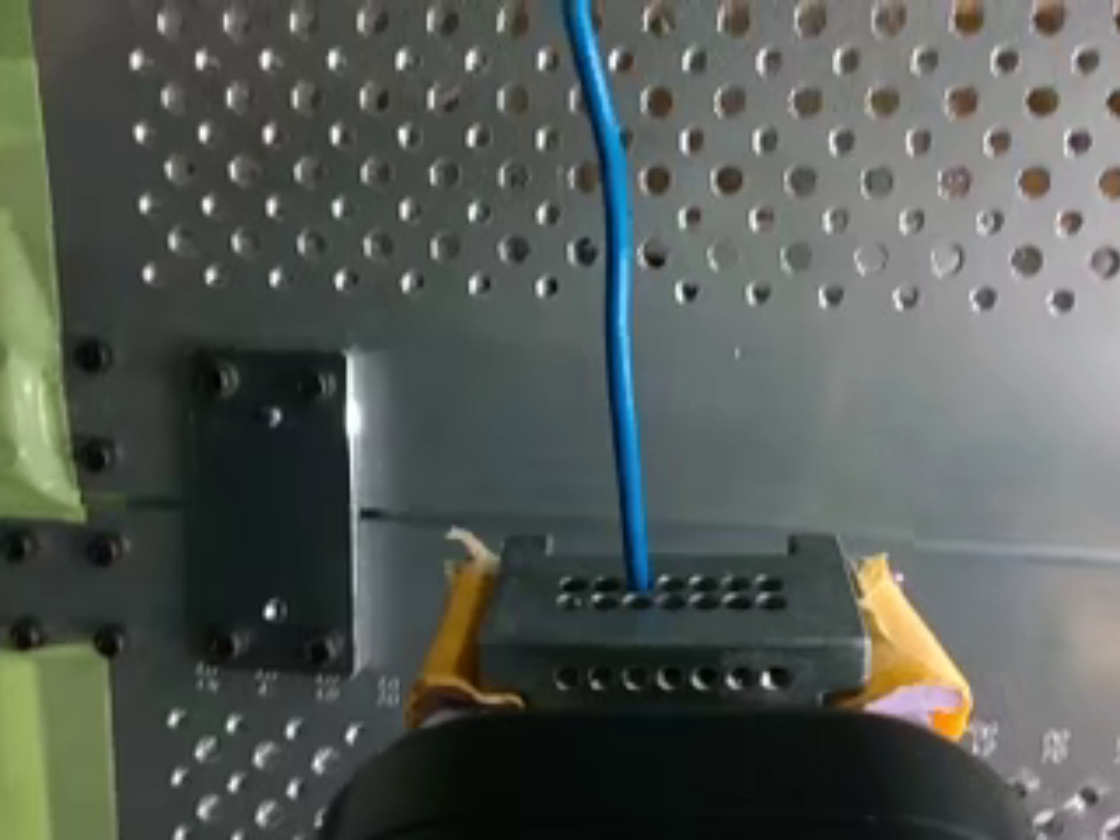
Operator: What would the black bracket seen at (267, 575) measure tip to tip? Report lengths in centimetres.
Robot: about 9.7 centimetres
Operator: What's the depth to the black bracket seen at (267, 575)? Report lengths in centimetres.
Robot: about 32.4 centimetres
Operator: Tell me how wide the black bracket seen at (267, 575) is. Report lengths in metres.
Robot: about 0.052 metres
